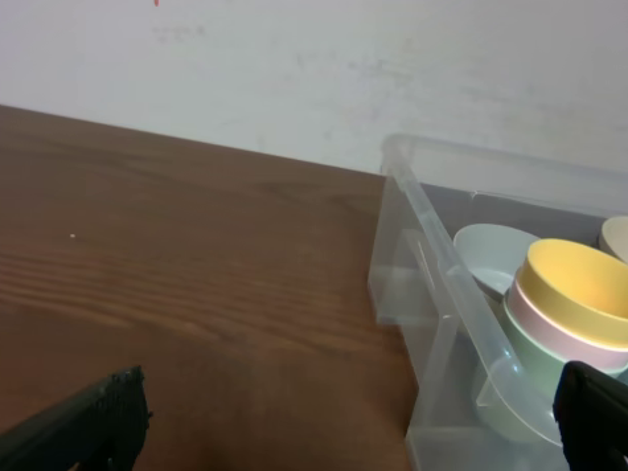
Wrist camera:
depth to pixel [103, 143] (mm) ... 552
pixel [23, 307] depth value (mm) ... 313
pixel [140, 349] observed depth (mm) ... 298
far object pixel [616, 413] vs pixel [15, 193] ... pixel [15, 193]
pixel [325, 142] distance from viewpoint (mm) ... 605
pixel [154, 315] depth (from camera) (mm) ... 327
